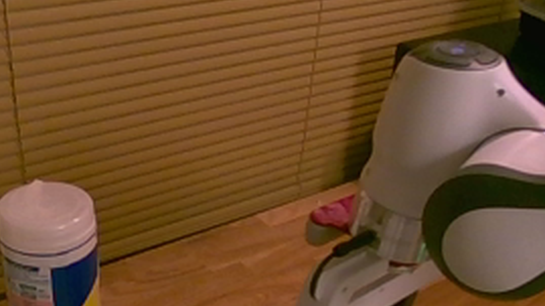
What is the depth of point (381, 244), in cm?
68.1
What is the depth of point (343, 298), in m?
0.679
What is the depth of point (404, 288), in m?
0.760
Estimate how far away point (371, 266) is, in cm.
68.5
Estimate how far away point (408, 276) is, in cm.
75.1
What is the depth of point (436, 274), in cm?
79.8
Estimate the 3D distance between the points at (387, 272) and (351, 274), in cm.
6.3
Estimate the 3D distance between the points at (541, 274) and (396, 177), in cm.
15.5
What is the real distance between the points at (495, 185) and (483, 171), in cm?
2.3
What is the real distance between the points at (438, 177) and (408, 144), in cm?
3.6
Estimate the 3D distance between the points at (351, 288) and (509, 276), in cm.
16.5
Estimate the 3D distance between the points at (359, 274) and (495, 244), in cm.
16.1
